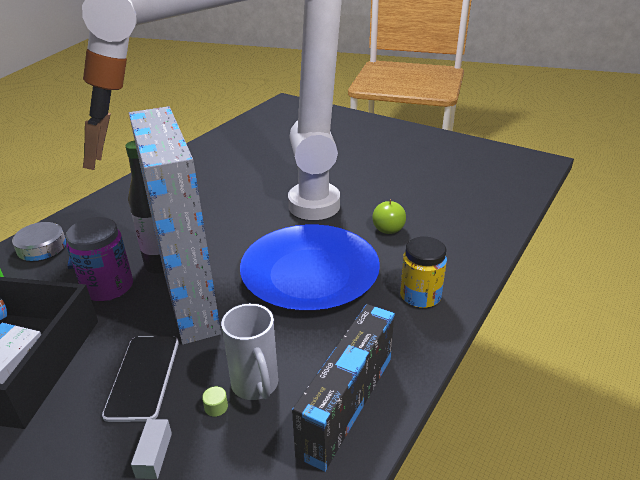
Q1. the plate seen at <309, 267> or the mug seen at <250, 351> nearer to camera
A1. The mug.

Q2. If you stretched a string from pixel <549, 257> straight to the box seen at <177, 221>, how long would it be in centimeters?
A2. 172.6 centimeters.

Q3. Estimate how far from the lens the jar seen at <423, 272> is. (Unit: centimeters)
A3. 84.5 centimeters.

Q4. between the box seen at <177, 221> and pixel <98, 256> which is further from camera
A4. Pixel <98, 256>.

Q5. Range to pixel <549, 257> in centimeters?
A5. 209.3 centimeters.

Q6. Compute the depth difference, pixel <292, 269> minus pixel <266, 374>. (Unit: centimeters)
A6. 29.3 centimeters.

